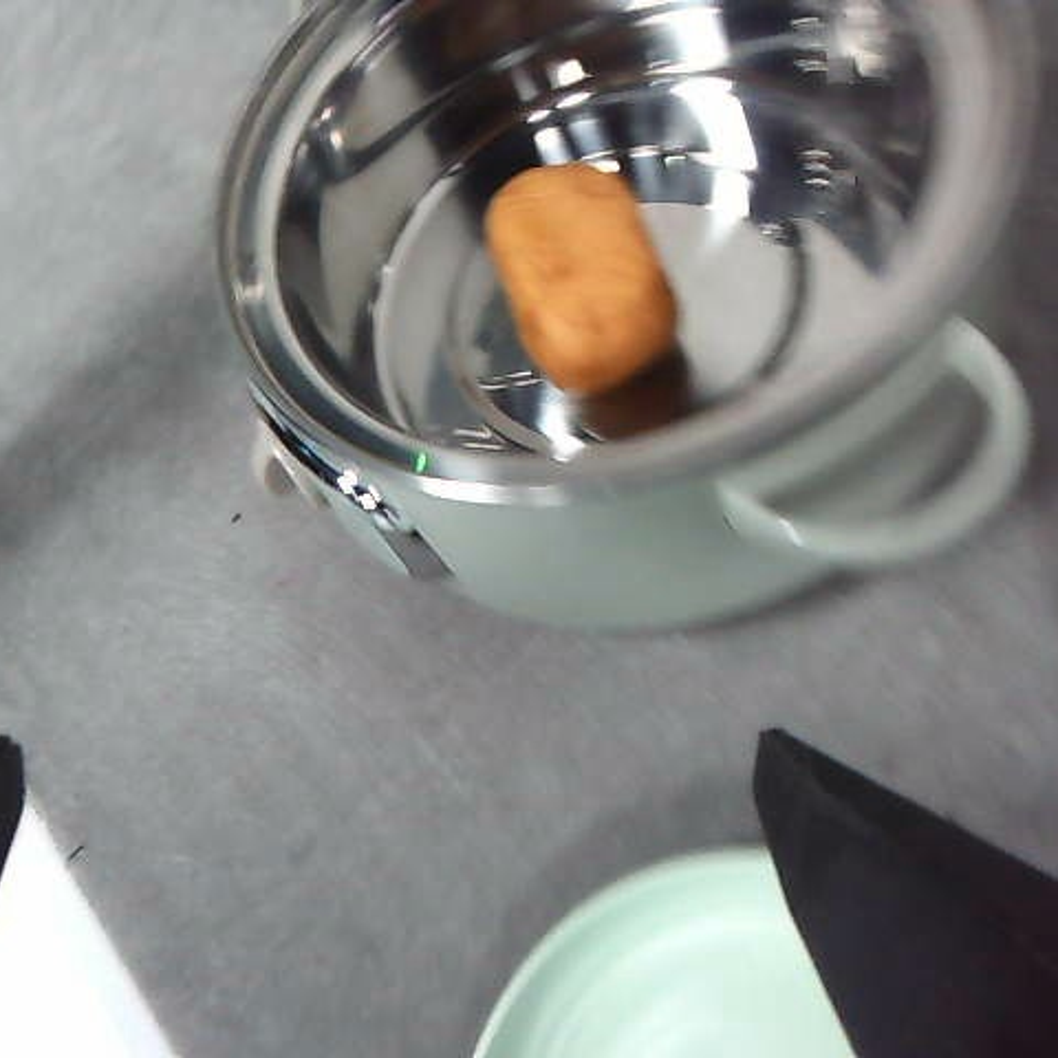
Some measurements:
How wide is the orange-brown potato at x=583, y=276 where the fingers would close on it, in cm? roughly 4.8 centimeters
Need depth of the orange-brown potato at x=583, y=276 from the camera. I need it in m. Looks like 0.319 meters.
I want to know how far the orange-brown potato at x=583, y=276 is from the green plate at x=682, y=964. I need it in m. I'd say 0.220 meters.
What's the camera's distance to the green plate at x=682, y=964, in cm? The green plate at x=682, y=964 sits about 31.5 centimeters away.
